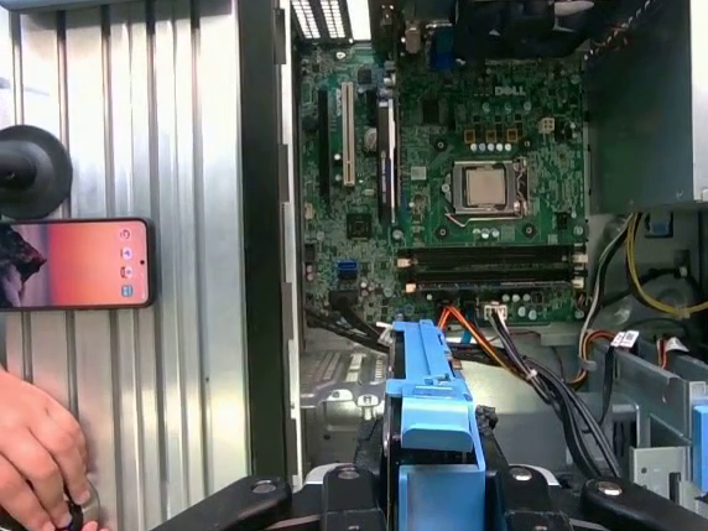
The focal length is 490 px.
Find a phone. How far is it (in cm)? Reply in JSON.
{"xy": [58, 264], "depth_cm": 42.2}
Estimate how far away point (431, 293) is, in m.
0.416
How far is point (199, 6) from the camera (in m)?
0.433
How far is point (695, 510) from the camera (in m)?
0.283
